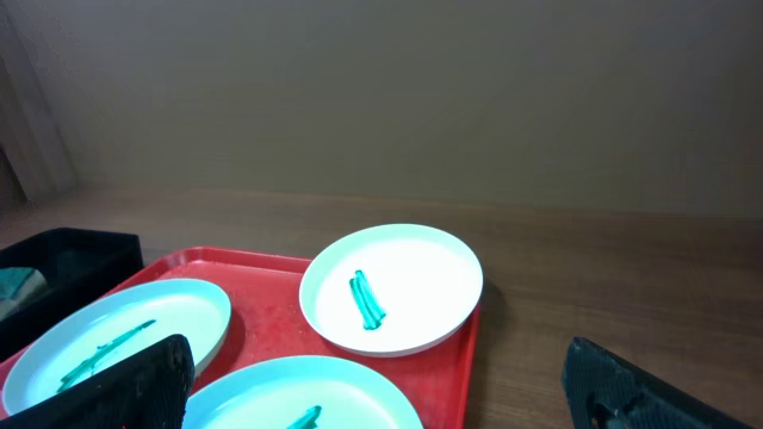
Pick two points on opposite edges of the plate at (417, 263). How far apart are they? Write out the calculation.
Physical size ≈ 17.7 cm
Edge pixels: (299, 290), (481, 290)
Size in pixels = 481 - 299 = 182 px
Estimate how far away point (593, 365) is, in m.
0.083
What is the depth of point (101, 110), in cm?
79.9
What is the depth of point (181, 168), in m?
0.796
